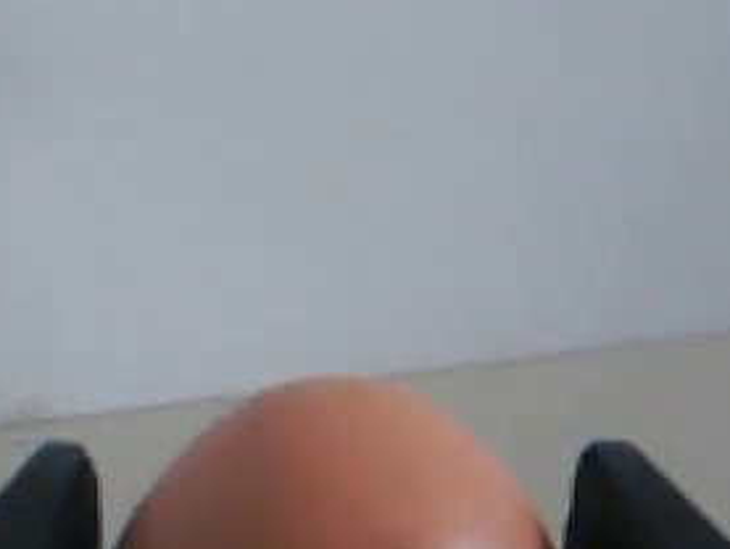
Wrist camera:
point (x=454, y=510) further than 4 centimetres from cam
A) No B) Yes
B)

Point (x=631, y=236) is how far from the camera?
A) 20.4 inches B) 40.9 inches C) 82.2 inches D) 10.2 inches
A)

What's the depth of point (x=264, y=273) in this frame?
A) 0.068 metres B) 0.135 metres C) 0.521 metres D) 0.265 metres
C)

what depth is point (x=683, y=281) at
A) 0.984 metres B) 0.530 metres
B)

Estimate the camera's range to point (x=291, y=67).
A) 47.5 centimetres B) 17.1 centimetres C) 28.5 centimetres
A)

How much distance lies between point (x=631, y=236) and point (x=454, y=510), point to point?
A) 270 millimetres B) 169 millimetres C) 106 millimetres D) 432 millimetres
D)

